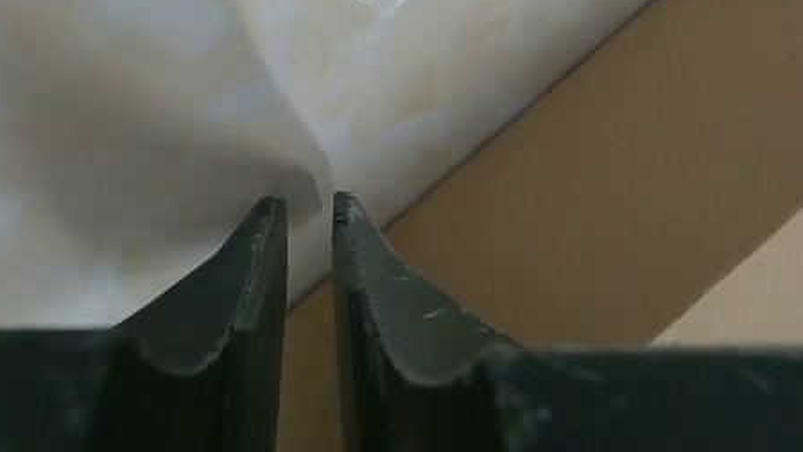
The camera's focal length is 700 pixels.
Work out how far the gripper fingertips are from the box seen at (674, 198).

7.5 cm

